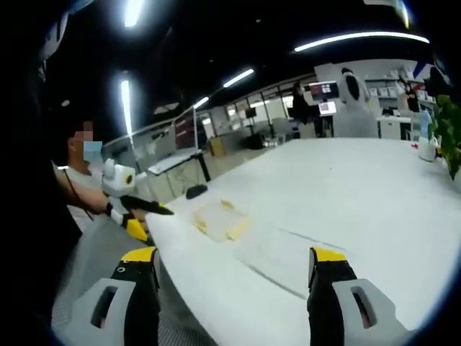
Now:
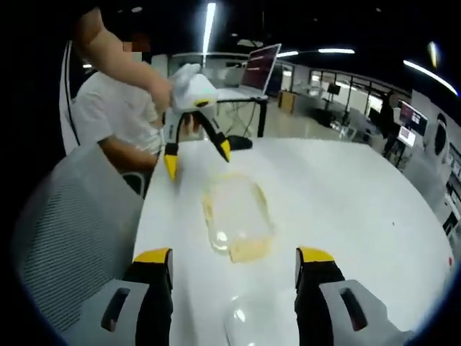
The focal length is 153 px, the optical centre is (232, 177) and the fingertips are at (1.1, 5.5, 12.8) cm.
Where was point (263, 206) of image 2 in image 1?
[232, 209]
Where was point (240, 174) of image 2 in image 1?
[210, 204]
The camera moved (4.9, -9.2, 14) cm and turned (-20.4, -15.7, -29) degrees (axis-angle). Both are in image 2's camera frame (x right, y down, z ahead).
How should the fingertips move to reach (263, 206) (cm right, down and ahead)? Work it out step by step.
Match in image 1: (232, 209)
Lens distortion: small
With the camera's turn undone = (232, 209) rotated by (20.4, 15.7, 29) degrees = (271, 163)
Shift in y = 163 − 206 = -43 px
Pixels from centre = 163 − 177 = -14 px
Depth = (focal length × move down − pixels from centre × move ahead) ÷ shift = (153 × (-9.2) − (-14) × 14) ÷ (-43) = (-1407.6 − (-196)) ÷ (-43) = -1211.6 ÷ (-43) = 28.2 cm
Right of the camera = (x − centre x) × depth ÷ focal length = (263 − 232) × 28.2 ÷ 153 = 5.7 cm
Down from the camera = (y − centre y) × depth ÷ focal length = (206 − 177) × 28.2 ÷ 153 = 5.3 cm
Offset = (right, down, depth) − fingertips = (5.7, 5.3, 28.2) − (1.1, 5.5, 12.8) = (4.6, -0.2, 15.4) cm
Between the fingers? no
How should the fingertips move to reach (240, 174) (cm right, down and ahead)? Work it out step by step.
Match in image 1: (210, 204)
Lens distortion: small
With the camera's turn undone = (210, 204) rotated by (20.4, 15.7, 29) degrees = (254, 147)
Shift in y = 147 − 174 = -27 px
Pixels from centre = 147 − 177 = -30 px
Depth = (focal length × move down − pixels from centre × move ahead) ÷ shift = (153 × (-9.2) − (-30) × 14) ÷ (-27) = (-1407.6 − (-420)) ÷ (-27) = -987.6 ÷ (-27) = 36.6 cm
Right of the camera = (x − centre x) × depth ÷ focal length = (240 − 232) × 36.6 ÷ 153 = 1.9 cm
Down from the camera = (y − centre y) × depth ÷ focal length = (174 − 177) × 36.6 ÷ 153 = -0.7 cm
Offset = (right, down, depth) − fingertips = (1.9, -0.7, 36.6) − (1.1, 5.5, 12.8) = (0.8, -6.2, 23.8) cm
Between the fingers? no
